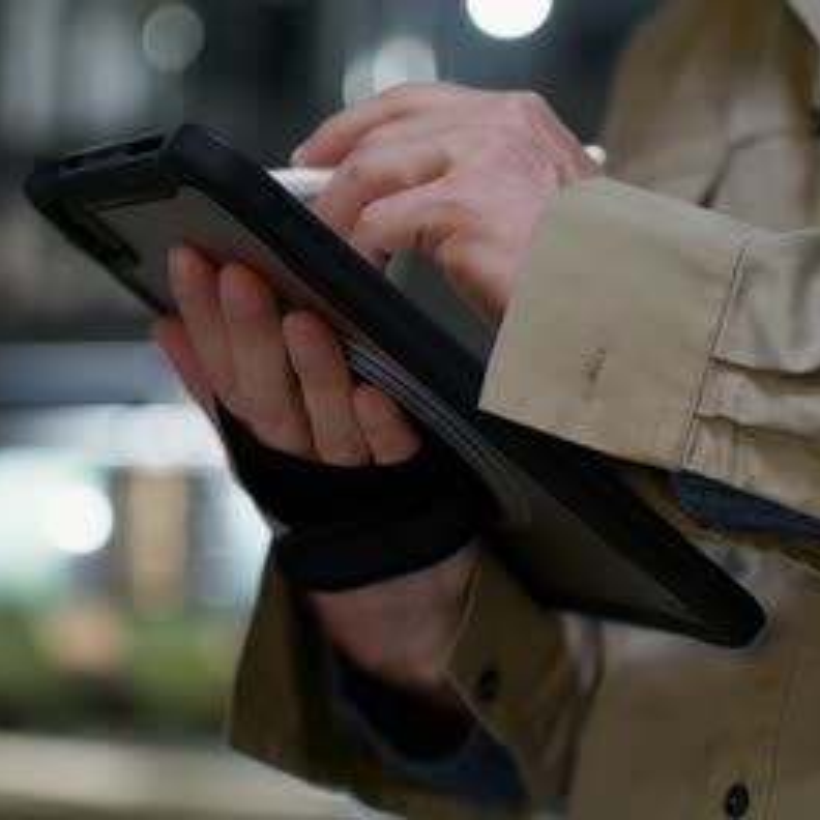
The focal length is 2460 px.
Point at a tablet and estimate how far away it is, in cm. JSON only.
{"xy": [405, 361], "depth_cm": 82.4}
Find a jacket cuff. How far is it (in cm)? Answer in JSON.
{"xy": [616, 321], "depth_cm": 80.6}
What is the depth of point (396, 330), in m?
0.818
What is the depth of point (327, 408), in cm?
89.6
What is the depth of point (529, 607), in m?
1.041
